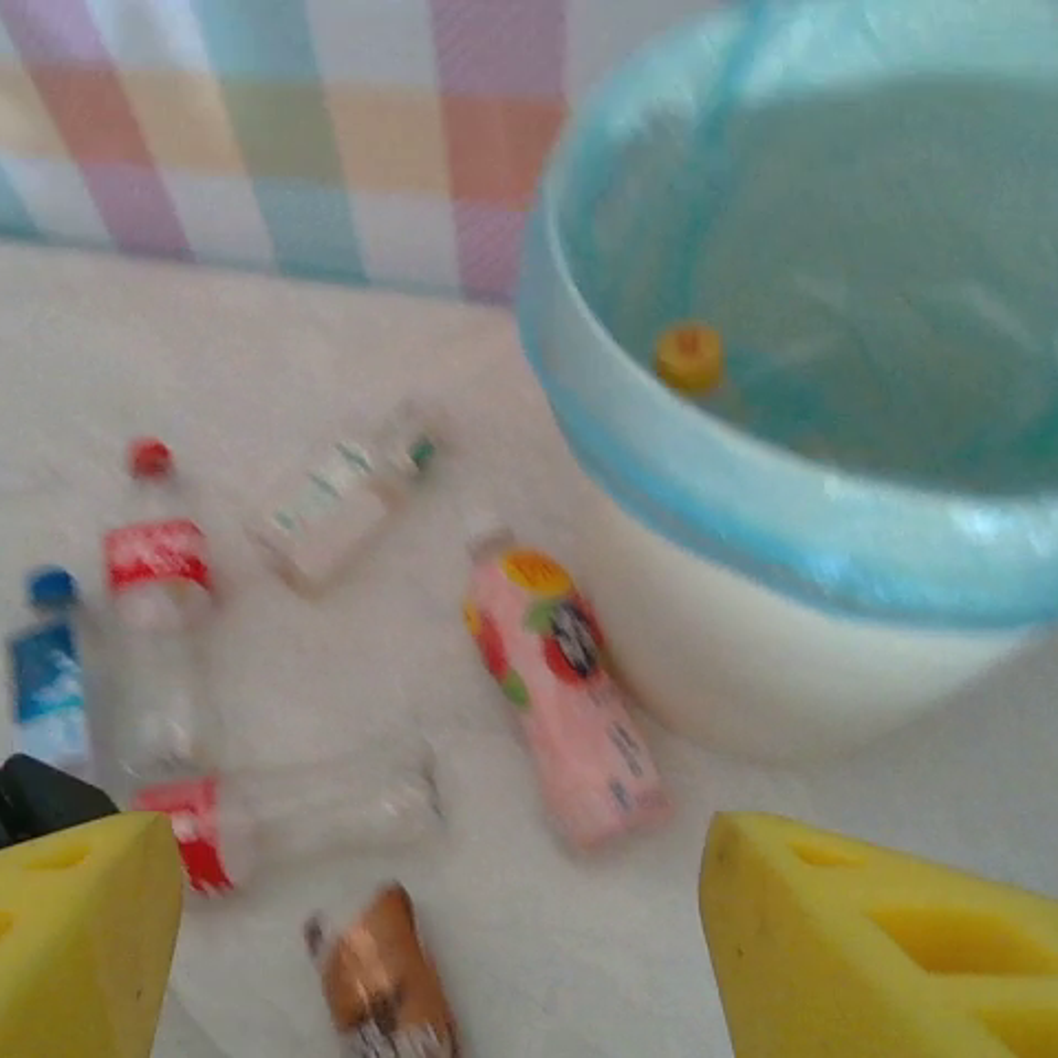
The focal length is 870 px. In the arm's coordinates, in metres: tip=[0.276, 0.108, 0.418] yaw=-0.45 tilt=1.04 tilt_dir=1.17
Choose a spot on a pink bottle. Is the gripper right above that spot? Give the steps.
Pink bottle: at (532, 622)
Where the gripper would land: (511, 1044)
Error right in the picture: about 0.025 m
Error up in the picture: about 0.202 m
Picture right, in the arm's axes = (cos(yaw), sin(yaw)) = (cos(-0.45), sin(-0.45)) = (0.900, -0.435)
Picture up, in the arm's axes = (-sin(yaw), cos(yaw)) = (0.435, 0.900)
Move = error right * picture right + error up * picture up = 0.025 * (0.900, -0.435) + 0.202 * (0.435, 0.900) = (0.110, 0.171) m
Target = tip + move = (0.276, 0.108) + (0.110, 0.171) = (0.386, 0.279) m
Distance to move = sqrt(0.110^2 + 0.171^2) = 0.203 m
Lined up (within 0.02 m)? 0.203 >= 0.02, so no
